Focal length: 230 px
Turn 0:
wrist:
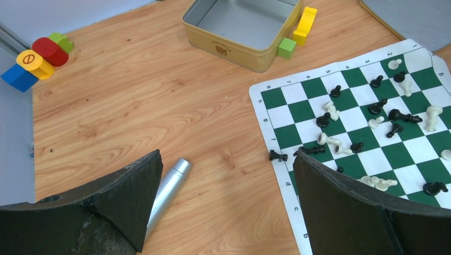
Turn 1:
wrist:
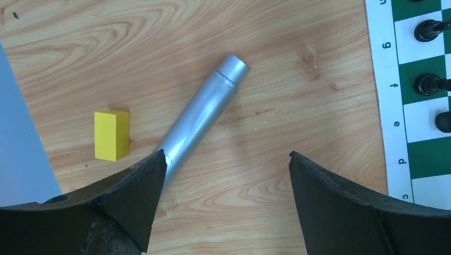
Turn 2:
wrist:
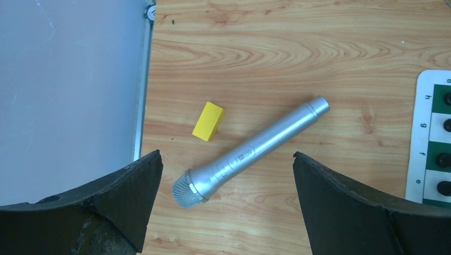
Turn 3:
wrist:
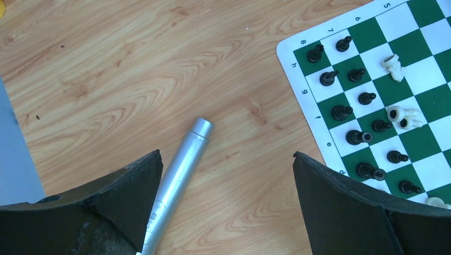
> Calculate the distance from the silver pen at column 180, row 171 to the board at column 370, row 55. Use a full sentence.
The silver pen at column 180, row 171 and the board at column 370, row 55 are 10.9 inches apart.
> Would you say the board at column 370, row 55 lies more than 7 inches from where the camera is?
yes
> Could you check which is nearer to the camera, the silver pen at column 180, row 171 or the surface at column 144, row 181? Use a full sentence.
In the depth comparison of the silver pen at column 180, row 171 and the surface at column 144, row 181, the closer one is the surface at column 144, row 181.
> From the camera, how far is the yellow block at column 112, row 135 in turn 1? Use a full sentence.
Relative to the camera, the yellow block at column 112, row 135 in turn 1 sits at a depth of 9.2 inches.
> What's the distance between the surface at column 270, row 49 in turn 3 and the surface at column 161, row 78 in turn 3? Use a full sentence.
The distance from the surface at column 270, row 49 in turn 3 to the surface at column 161, row 78 in turn 3 is 6.0 inches.
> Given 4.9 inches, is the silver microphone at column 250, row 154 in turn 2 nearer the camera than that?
no
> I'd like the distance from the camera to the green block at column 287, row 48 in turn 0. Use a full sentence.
From the lens, the green block at column 287, row 48 in turn 0 is about 16.3 inches away.
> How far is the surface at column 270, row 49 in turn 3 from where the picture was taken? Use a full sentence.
The surface at column 270, row 49 in turn 3 lies at roughly 11.9 inches from the camera.
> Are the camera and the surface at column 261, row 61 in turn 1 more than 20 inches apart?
no
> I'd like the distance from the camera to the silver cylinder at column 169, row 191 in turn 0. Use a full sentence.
The range from the camera to the silver cylinder at column 169, row 191 in turn 0 is 13.2 inches.
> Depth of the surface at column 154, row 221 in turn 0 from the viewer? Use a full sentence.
From the lens, the surface at column 154, row 221 in turn 0 is about 12.7 inches away.
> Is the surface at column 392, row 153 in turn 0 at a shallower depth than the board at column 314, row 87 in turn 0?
yes
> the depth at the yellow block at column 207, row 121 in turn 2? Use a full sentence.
The yellow block at column 207, row 121 in turn 2 is at a depth of 12.3 inches.
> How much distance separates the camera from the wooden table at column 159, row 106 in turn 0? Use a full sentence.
Seen from the camera, the wooden table at column 159, row 106 in turn 0 lies at a depth of 16.6 inches.
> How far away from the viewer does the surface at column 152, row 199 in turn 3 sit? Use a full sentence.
The camera sees the surface at column 152, row 199 in turn 3 at a depth of 5.1 inches.
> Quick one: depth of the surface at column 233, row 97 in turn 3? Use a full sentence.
The surface at column 233, row 97 in turn 3 is at a depth of 12.0 inches.
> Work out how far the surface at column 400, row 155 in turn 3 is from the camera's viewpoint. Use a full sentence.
Seen from the camera, the surface at column 400, row 155 in turn 3 lies at a depth of 10.5 inches.
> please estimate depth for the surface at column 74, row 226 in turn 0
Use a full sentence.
The estimated depth of the surface at column 74, row 226 in turn 0 from the camera is 2.5 inches.
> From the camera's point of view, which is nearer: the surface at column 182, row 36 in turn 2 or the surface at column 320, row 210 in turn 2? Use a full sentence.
In the depth comparison of the surface at column 182, row 36 in turn 2 and the surface at column 320, row 210 in turn 2, the closer one is the surface at column 320, row 210 in turn 2.
